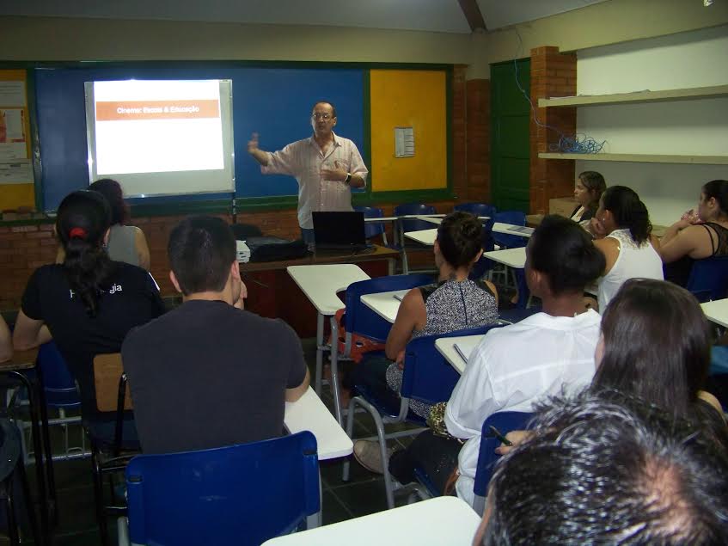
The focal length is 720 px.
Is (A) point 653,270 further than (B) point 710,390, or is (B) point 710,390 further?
(A) point 653,270

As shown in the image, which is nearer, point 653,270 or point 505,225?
point 653,270

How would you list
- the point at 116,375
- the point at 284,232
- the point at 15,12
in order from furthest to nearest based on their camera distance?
the point at 284,232 > the point at 15,12 > the point at 116,375

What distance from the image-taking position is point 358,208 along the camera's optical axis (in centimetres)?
682

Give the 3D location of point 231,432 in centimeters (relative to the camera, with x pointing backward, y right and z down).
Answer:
(-173, -32, 38)

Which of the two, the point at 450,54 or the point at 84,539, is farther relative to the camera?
the point at 450,54

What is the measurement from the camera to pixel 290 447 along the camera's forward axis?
5.30 ft

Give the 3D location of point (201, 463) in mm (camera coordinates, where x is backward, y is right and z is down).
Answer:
(-1524, -342, 402)

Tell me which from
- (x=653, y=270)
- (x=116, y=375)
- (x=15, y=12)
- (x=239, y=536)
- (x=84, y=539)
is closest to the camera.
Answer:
(x=239, y=536)

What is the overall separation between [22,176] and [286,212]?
2418mm

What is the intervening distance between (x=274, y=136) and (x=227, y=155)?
527mm

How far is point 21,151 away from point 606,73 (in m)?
5.19

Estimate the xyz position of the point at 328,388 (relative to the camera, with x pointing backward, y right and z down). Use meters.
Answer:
(-4.31, -0.21, 0.69)

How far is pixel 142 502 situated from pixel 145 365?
1.03 ft

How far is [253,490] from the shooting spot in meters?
1.59

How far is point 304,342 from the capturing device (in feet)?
17.1

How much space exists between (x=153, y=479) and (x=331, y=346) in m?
1.96

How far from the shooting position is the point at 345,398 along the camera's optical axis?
3.87 m

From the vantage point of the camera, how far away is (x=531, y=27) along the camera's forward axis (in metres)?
7.12

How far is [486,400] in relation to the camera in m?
1.87

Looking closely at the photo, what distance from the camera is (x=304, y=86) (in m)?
7.21

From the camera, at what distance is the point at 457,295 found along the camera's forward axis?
8.81 feet

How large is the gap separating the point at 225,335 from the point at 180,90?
544 cm
